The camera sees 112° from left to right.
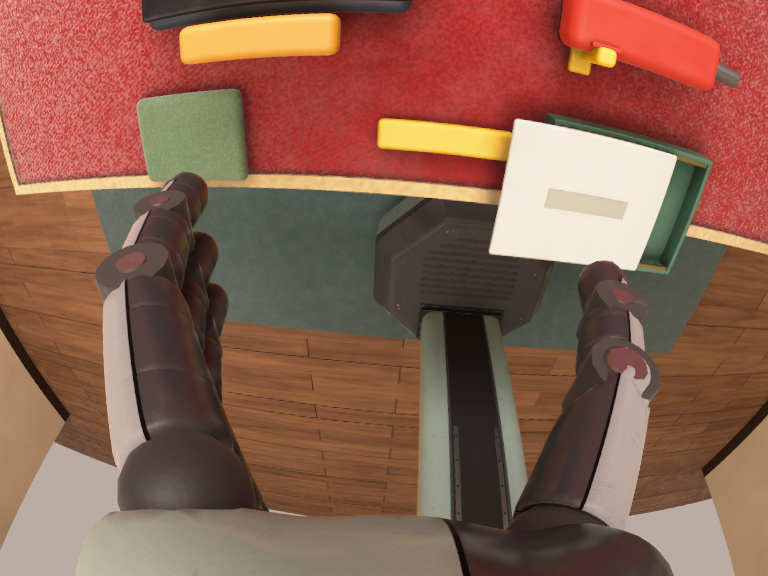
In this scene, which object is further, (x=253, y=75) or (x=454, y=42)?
(x=253, y=75)

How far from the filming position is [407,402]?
1.854m

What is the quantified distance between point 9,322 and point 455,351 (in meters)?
2.955

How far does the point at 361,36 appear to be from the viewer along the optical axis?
0.306 metres

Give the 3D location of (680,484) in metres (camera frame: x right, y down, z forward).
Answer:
(2.655, 1.760, 2.517)

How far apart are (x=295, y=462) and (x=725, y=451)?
332.2 cm

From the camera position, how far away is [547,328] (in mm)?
1492

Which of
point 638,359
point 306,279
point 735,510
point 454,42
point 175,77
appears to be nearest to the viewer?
point 638,359

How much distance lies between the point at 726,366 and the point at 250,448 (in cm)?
294.2

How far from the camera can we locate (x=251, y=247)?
1.367m

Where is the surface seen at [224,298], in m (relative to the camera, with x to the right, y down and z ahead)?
(-0.062, 0.004, 0.144)

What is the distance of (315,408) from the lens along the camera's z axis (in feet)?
6.386

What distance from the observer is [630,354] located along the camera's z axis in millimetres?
86

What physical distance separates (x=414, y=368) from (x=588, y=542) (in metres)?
1.698

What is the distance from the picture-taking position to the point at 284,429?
2107 millimetres

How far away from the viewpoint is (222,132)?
35.0 centimetres

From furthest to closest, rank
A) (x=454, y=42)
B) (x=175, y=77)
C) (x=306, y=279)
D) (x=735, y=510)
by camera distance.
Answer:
(x=735, y=510) > (x=306, y=279) > (x=175, y=77) > (x=454, y=42)

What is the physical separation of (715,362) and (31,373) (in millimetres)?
4510

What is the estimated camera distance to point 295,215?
127.8 centimetres

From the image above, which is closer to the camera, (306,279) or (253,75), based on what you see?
(253,75)

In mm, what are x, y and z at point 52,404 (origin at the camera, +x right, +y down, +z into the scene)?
(-2692, 946, 2306)

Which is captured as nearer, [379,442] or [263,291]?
[263,291]

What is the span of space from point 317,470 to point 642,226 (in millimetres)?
2509
